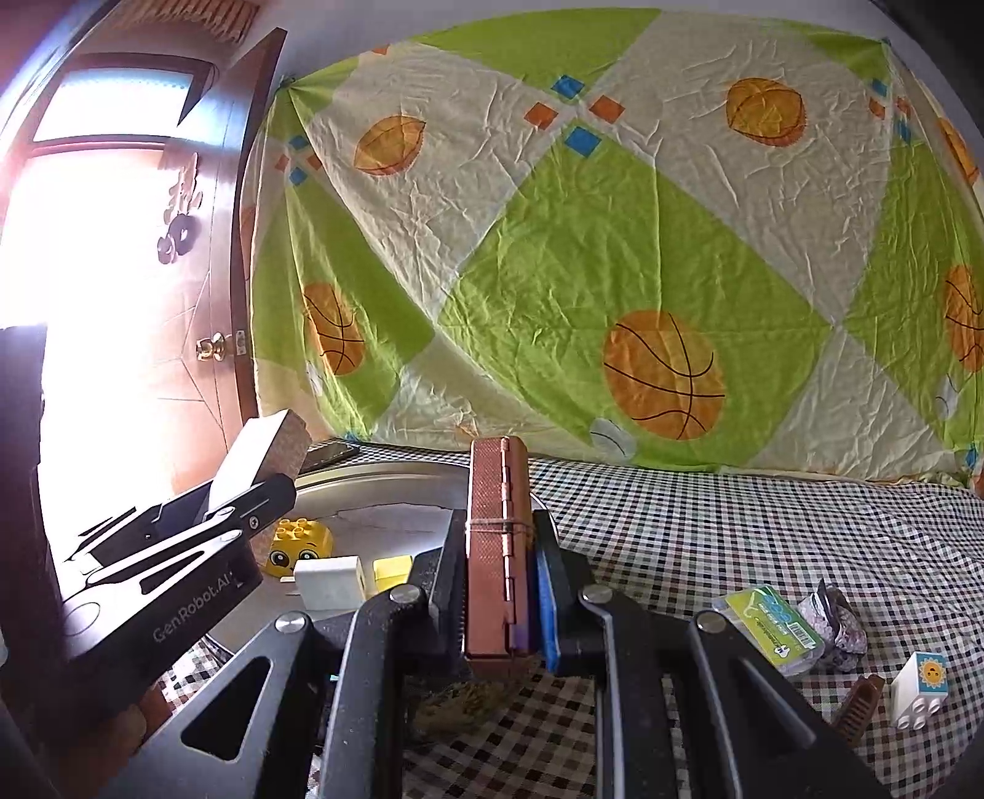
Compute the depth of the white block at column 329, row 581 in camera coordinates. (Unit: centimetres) 22.5 cm
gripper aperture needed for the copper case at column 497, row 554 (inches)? 0.7 in
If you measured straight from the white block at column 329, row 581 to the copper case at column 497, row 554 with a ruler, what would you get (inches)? 7.4 in
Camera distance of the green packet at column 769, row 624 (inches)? 6.3 in
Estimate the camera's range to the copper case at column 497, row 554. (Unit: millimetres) 96 mm
